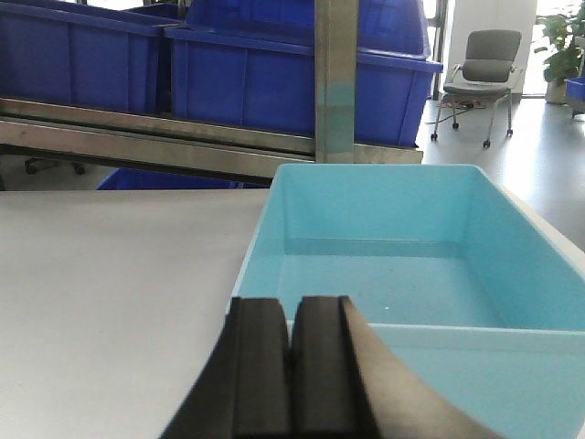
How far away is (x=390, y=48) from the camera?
0.83 metres

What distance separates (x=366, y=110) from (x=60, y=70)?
53.7 cm

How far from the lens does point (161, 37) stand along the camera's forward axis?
774 mm

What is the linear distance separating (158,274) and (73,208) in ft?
0.87

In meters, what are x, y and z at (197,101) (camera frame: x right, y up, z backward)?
(-0.170, 0.185, -0.811)

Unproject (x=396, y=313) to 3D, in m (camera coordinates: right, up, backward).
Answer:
(0.103, -0.108, -0.450)

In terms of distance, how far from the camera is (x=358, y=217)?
0.58m

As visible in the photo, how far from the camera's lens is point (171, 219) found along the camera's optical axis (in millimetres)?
660

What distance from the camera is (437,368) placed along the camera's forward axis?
0.879 feet

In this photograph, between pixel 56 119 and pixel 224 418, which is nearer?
pixel 224 418

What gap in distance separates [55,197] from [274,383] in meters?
0.76

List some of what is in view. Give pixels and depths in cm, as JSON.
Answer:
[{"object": "blue box", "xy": [402, 265], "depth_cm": 53.1}]

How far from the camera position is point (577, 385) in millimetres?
264

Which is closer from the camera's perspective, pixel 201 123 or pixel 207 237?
pixel 207 237

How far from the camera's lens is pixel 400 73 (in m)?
0.81

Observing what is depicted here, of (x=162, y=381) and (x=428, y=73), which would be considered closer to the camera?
(x=162, y=381)

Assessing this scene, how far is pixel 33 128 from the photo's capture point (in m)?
0.77

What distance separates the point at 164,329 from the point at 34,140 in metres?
0.51
